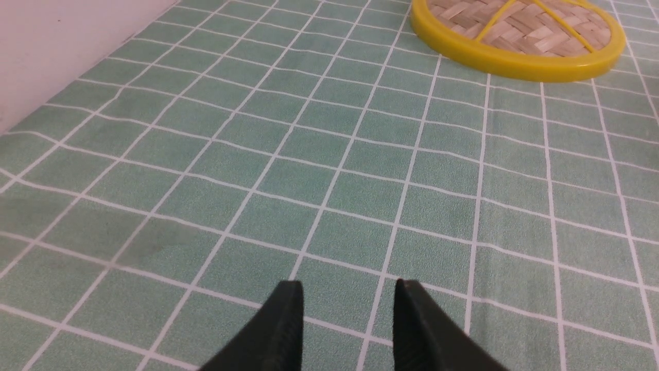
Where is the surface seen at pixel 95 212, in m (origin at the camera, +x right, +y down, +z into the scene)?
(-0.148, 0.013, 0.293)

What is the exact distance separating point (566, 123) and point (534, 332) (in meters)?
0.215

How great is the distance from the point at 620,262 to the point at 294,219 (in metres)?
0.203

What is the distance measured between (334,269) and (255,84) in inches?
8.21

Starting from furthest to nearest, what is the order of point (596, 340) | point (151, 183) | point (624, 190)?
point (624, 190)
point (151, 183)
point (596, 340)

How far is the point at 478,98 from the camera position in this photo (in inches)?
16.27

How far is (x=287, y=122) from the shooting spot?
371 mm

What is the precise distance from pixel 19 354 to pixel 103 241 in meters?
0.073

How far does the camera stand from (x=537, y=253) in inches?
11.34

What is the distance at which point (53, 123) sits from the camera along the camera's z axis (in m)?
0.355

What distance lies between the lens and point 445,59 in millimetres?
462

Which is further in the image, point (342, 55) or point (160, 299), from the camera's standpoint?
point (342, 55)

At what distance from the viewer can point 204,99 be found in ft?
1.275

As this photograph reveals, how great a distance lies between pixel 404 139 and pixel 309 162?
8.0 centimetres

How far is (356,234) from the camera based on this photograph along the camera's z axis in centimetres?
29.1

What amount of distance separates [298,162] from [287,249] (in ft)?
0.264

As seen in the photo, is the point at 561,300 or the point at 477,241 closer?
the point at 561,300

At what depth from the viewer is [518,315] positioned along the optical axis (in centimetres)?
25.6

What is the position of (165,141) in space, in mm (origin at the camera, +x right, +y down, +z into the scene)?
(-124, -37, 346)

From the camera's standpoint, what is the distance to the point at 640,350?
0.244 metres

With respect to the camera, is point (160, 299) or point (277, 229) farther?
point (277, 229)

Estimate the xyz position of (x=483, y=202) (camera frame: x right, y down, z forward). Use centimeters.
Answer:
(10.3, 0.8, 31.7)

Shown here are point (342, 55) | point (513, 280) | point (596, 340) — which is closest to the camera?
point (596, 340)
